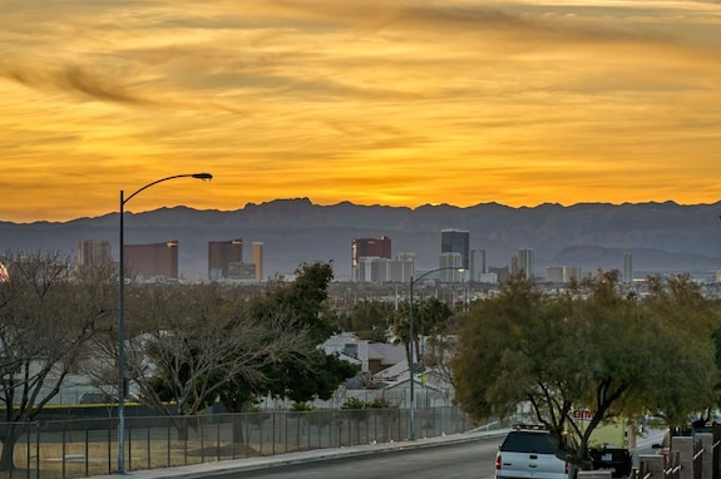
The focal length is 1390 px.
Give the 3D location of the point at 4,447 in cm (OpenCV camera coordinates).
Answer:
(-1023, 596, 3990)

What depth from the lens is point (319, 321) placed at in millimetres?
70723

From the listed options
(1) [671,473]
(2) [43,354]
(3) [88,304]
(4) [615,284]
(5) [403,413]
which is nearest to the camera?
(1) [671,473]

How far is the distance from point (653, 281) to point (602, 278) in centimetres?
1884

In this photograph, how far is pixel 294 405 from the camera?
227 ft

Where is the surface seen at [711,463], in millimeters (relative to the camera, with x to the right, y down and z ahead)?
(8803, 5613, 34957)

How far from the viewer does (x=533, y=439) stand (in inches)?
1379

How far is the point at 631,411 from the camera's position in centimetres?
3385

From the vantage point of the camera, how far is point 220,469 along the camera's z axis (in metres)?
46.4

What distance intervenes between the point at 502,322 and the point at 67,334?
20884 mm

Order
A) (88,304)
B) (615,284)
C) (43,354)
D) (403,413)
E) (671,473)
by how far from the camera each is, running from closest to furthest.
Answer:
(671,473)
(615,284)
(43,354)
(88,304)
(403,413)

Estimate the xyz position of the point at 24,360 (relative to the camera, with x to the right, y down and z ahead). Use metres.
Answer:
(-10.55, 3.80, 43.63)

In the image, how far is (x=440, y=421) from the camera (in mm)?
78380

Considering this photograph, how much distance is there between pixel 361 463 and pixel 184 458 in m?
6.53

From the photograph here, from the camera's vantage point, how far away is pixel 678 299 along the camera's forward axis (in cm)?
4867

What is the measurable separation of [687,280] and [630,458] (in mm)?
12406

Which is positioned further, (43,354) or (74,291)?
(74,291)

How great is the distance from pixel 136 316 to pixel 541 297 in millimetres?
34266

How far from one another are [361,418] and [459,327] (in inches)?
1334

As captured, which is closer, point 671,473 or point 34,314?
point 671,473

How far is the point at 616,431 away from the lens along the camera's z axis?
46703mm

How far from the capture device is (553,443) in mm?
33803

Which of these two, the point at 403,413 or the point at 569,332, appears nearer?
the point at 569,332
